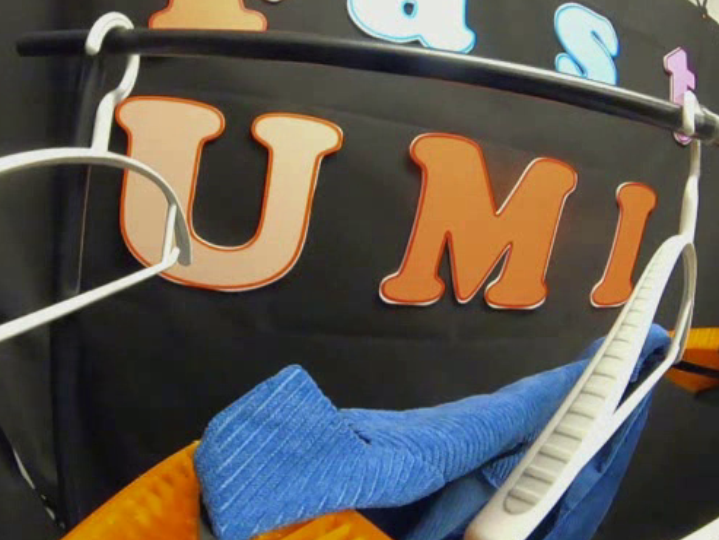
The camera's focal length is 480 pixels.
What is the Euclidean distance between the black rail at 409,66 and pixel 218,257? Tell me briefly. Answer: Roughly 509 millimeters.
Depth estimate for pixel 442,279, please. Tell me briefly. Answer: Depth: 790 millimeters.
Need the farther of the black rail at 409,66 and pixel 521,50 from the camera. Tell me briefly. Answer: Pixel 521,50 is more distant.
How far off is pixel 129,461 from whoever took this picture? Tell me briefly. Answer: Approximately 719 millimeters.
i need the depth for pixel 320,41
Tell me briefly. Answer: I'd estimate 210 millimeters.
From this vantage point, how far off is pixel 218,257? Tell me briefly. Answer: Roughly 655 millimeters from the viewpoint.
how far away is pixel 544,234 from the camera in this shot
Tell me briefly. Answer: Close to 830 millimeters.
